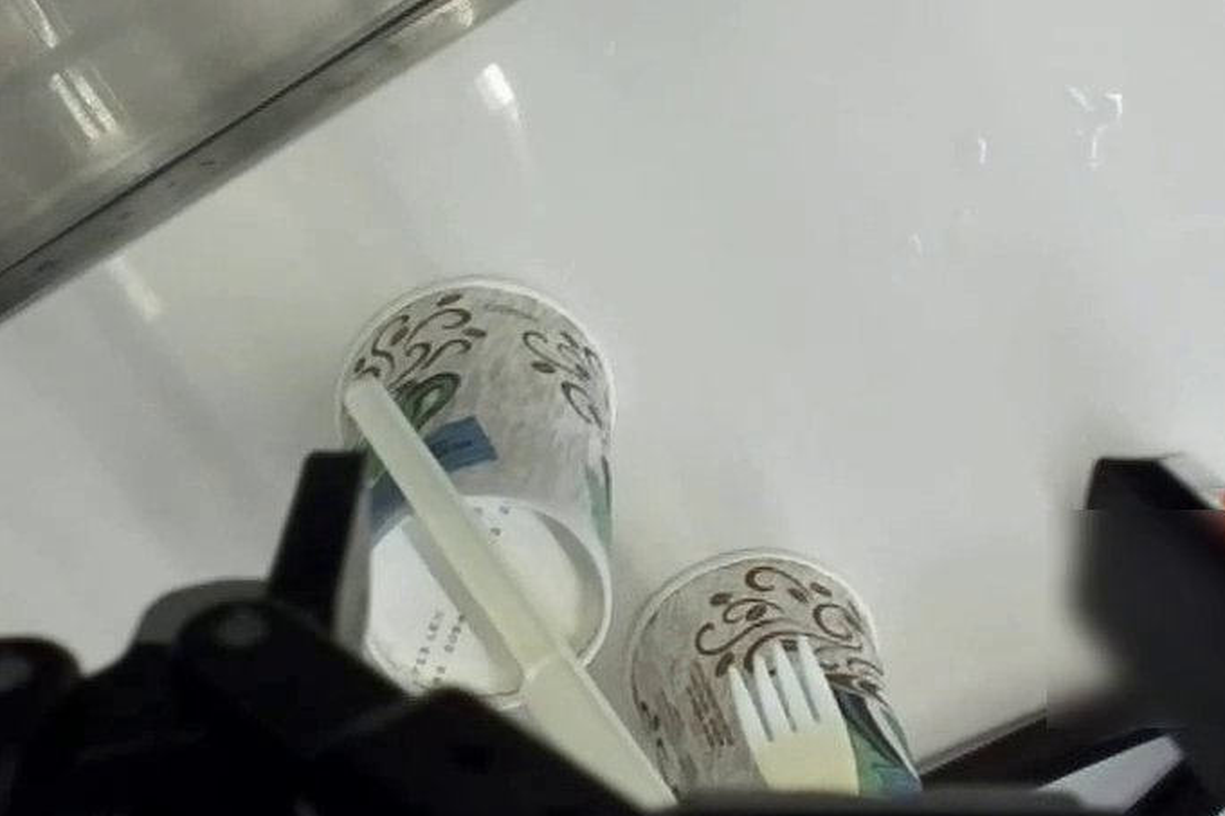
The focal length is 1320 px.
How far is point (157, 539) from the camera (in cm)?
43.7
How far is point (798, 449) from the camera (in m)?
0.427
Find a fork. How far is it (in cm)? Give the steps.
Pixel: (791, 716)
Endpoints: (747, 746), (839, 707)
Span in the image = √((839 - 747)² + (746 - 707)²) = 100 px
Physical span ≈ 2.5 cm
Depth = focal length × physical span / span in the image = 1320 × 2.5 / 100 = 33.0 cm
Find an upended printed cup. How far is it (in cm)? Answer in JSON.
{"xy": [752, 598], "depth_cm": 42.0}
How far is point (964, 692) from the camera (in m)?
0.465
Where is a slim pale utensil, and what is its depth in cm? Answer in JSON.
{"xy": [559, 694], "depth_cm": 31.8}
